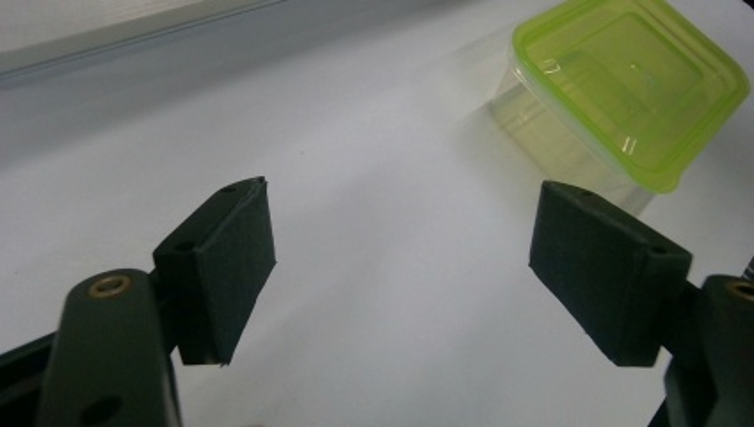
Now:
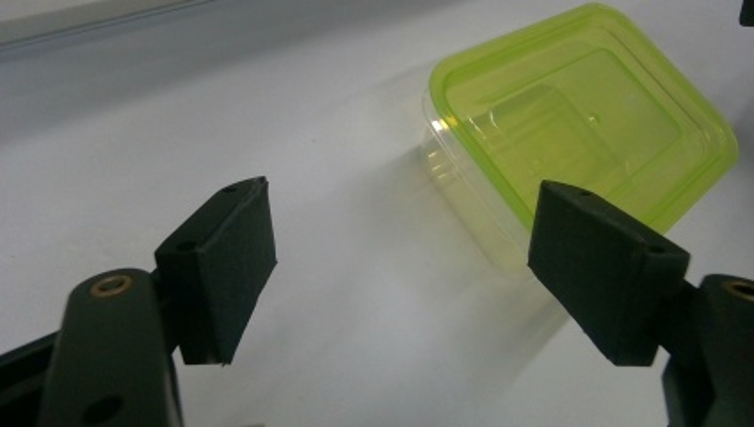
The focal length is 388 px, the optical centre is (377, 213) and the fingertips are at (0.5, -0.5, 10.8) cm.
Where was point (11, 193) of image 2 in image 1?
[14, 212]
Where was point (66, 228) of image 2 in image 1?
[67, 243]
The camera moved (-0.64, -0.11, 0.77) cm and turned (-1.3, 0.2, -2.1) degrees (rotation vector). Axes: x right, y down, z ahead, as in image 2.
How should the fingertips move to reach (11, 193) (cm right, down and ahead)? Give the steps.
Same point in image 1: (14, 212)
Lens distortion: small
Without the rotation = (14, 212) rotated by (1.3, -0.2, 2.1) degrees = (12, 190)
Parallax in y = 190 - 193 = -3 px, too small to triangulate
Depth by eye ~ 14.5 cm
Right of the camera = (x - centre x) * depth / focal length = (11 - 377) * 14.5 / 388 = -13.7 cm
Down from the camera = (y - centre y) * depth / focal length = (193 - 213) * 14.5 / 388 = -0.7 cm
Offset = (right, down, depth) - fingertips = (-13.7, -0.7, 14.5) - (0.5, -0.5, 10.8) = (-14.2, -0.2, 3.7) cm
Between the fingers? no
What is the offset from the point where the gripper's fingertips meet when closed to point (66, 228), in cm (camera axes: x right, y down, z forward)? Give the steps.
Same point in image 1: (67, 243)
Lens distortion: small
Without the rotation = (67, 243) rotated by (1.3, -0.2, 2.1) degrees = (64, 223)
Parallax in y = 223 - 228 = -5 px, too small to triangulate
Depth by eye ~ 14.5 cm
Right of the camera ~ -11.8 cm
Down from the camera ~ 0.6 cm
Offset = (right, down, depth) - fingertips = (-11.8, 0.6, 14.5) - (0.5, -0.5, 10.8) = (-12.3, 1.1, 3.7) cm
Between the fingers? no
